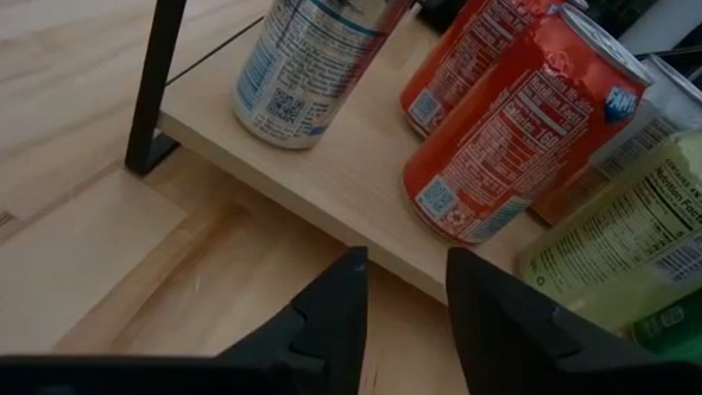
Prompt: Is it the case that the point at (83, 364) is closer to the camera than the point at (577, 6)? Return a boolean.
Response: True

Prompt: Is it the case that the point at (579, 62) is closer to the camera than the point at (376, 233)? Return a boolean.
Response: True

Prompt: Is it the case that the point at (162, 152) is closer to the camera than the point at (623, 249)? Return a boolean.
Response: False

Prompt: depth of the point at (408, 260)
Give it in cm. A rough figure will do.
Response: Approximately 23 centimeters

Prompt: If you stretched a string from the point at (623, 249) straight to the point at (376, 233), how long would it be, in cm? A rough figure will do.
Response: Approximately 12 centimeters

